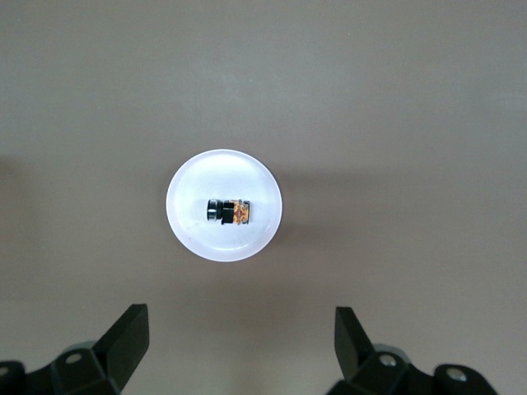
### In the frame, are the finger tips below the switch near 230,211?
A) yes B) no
A

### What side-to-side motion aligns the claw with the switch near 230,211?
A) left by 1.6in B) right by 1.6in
A

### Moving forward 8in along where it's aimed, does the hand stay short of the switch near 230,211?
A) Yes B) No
A

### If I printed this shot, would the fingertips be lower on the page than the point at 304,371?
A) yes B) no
B

